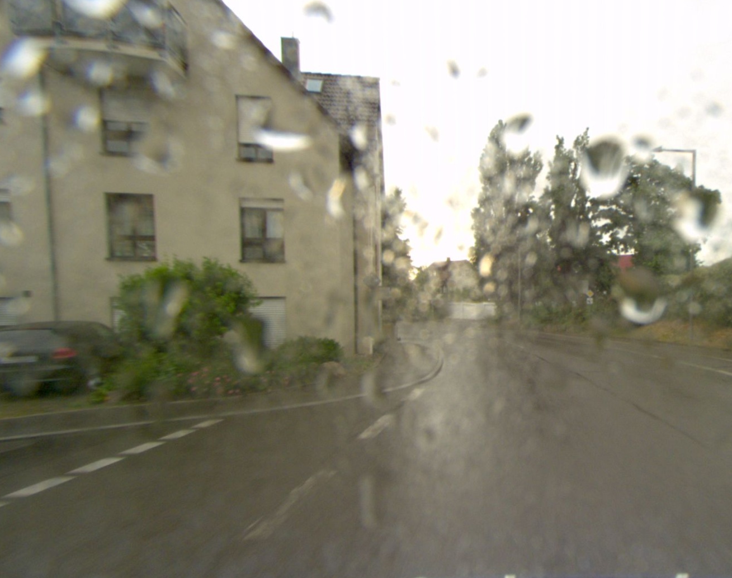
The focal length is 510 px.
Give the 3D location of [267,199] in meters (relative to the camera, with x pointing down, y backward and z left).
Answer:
(-2.43, -15.57, 2.40)

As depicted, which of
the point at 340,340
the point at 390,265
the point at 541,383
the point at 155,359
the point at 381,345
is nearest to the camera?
the point at 541,383

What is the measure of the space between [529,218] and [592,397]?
37.1m

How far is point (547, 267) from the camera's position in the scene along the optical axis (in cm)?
4300

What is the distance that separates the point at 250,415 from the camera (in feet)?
31.9

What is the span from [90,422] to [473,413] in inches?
246

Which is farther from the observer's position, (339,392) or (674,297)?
(674,297)

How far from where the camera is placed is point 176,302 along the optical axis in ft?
41.2

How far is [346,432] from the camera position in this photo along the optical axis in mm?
7792

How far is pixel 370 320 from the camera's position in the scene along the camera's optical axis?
19.0m

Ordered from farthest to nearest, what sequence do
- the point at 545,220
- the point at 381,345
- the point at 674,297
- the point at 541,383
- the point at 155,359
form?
the point at 545,220 > the point at 674,297 > the point at 381,345 > the point at 155,359 > the point at 541,383

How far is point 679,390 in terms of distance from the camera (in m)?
8.90

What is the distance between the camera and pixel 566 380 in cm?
1142

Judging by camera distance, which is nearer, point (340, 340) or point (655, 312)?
point (340, 340)

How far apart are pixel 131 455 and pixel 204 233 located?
8.90m

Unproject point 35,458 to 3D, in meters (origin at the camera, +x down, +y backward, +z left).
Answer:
(2.29, -8.17, 4.14)

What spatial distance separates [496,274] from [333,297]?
40246 millimetres

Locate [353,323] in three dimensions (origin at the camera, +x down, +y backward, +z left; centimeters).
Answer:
(118, -1804, 19)

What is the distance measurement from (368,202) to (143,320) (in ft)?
29.3

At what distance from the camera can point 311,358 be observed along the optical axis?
1215 cm

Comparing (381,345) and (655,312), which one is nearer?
(381,345)

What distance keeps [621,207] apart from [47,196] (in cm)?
3602

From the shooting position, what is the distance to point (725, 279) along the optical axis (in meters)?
17.4
